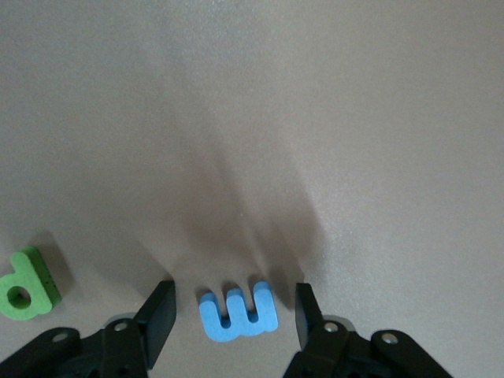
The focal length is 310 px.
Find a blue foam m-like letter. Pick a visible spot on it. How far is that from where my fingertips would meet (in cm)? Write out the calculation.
Where the fingertips would meet: at (235, 307), depth ≈ 16.4 cm
Blue foam m-like letter: at (244, 323), depth ≈ 14.8 cm
Ahead = object depth − fingertip depth = 14.8 − 16.4 = -1.6 cm
Right of the fingertips ≈ 0.5 cm
Down from the fingertips ≈ 0.2 cm
Straight-line distance = √(ahead² + right² + down²) = √((-1.6)² + 0.5² + 0.2²) = 1.7 cm
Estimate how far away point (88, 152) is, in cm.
13.7
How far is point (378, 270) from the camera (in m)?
0.154
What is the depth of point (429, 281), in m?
0.157
